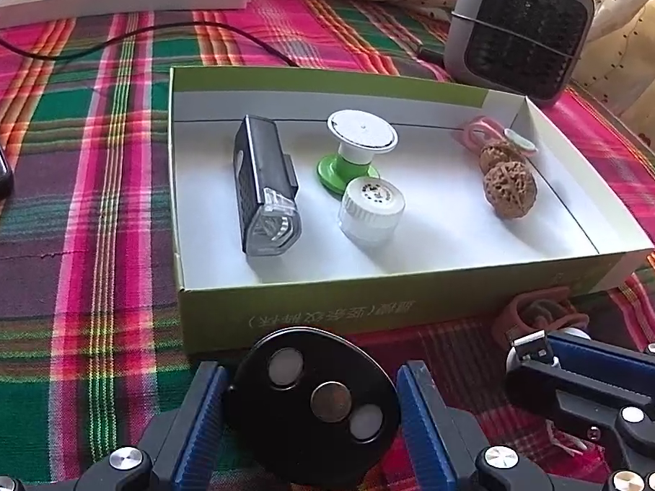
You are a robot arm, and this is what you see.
### Of the statements the black oval disc is nearer or the white-and-green spool is nearer, regarding closeness to the lens, which one holds?
The black oval disc is nearer

### If the photo is rotated 90 degrees clockwise, which ends up farther right: the white-and-green spool or the black oval disc?
The white-and-green spool

### Which of the black oval disc or the white-and-green spool could the wrist camera touch with a shorter straight move?
The black oval disc

